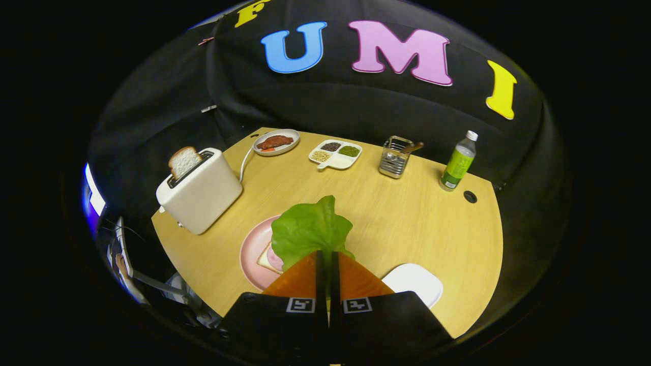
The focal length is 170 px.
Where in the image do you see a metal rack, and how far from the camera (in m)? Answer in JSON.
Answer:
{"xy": [395, 156], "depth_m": 0.427}

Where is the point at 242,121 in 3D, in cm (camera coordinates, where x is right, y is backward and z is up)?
(-57.7, -90.7, 51.5)

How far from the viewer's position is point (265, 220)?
339mm

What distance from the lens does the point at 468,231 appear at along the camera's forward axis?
31.8 cm

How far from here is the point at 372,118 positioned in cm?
60.3

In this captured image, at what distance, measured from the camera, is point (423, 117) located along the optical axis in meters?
0.504

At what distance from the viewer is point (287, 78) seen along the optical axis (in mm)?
579

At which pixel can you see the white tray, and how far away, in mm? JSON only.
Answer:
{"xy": [414, 282], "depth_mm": 239}

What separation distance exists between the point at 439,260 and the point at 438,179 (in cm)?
32.4

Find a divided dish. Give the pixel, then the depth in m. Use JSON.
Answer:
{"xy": [335, 153], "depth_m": 0.562}

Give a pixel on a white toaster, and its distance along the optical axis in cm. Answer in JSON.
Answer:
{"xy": [199, 190], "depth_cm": 31.1}

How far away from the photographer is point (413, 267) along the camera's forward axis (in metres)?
0.264

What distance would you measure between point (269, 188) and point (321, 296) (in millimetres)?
431

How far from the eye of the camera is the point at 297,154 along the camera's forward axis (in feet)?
1.973

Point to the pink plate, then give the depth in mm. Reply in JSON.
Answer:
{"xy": [252, 244], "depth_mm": 306}

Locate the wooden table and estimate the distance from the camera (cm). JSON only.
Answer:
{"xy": [407, 223], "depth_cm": 35.9}

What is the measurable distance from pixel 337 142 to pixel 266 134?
34.7 cm

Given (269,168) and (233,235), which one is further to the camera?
(269,168)

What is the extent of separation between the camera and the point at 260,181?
1.614 ft

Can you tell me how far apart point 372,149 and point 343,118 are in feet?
0.685

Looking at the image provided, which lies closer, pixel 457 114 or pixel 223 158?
pixel 223 158

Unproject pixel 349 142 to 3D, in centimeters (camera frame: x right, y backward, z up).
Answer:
(7.8, -66.5, 22.7)

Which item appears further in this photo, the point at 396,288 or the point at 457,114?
the point at 457,114
